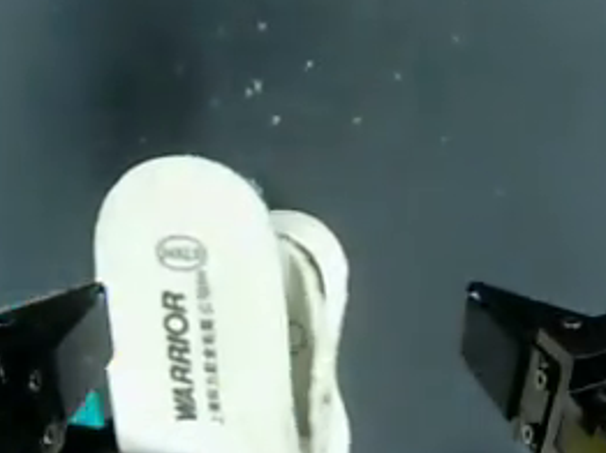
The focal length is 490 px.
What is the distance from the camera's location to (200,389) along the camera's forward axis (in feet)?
0.545

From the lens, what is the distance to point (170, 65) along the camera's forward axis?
0.984 feet

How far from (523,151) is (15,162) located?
38.9 centimetres

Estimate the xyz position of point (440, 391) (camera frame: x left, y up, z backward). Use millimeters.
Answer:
(-98, -123, -331)

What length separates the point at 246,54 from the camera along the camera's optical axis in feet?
0.934

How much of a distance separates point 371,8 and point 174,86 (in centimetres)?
13.7

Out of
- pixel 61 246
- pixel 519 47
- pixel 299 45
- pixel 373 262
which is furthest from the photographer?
pixel 61 246

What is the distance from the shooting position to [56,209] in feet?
1.201

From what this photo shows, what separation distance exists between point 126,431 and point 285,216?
0.561 feet

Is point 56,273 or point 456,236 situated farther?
point 56,273

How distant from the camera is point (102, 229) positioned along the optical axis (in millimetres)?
158

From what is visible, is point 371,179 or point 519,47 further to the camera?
point 371,179

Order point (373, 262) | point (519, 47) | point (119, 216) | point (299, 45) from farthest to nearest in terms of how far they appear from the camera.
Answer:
1. point (373, 262)
2. point (299, 45)
3. point (519, 47)
4. point (119, 216)

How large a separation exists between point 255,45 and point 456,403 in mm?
285

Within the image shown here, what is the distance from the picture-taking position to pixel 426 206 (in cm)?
28.9

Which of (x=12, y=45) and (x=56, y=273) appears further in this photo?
(x=56, y=273)

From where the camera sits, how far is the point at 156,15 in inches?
11.44

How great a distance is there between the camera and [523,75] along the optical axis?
249 millimetres

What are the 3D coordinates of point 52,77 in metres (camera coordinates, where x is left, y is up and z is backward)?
(0.193, 0.107, -0.328)

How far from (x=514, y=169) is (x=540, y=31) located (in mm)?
82

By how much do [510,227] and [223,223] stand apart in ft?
0.644

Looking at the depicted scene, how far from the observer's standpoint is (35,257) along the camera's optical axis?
0.393m

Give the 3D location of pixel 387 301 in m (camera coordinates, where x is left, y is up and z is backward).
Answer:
(-0.055, -0.050, -0.317)
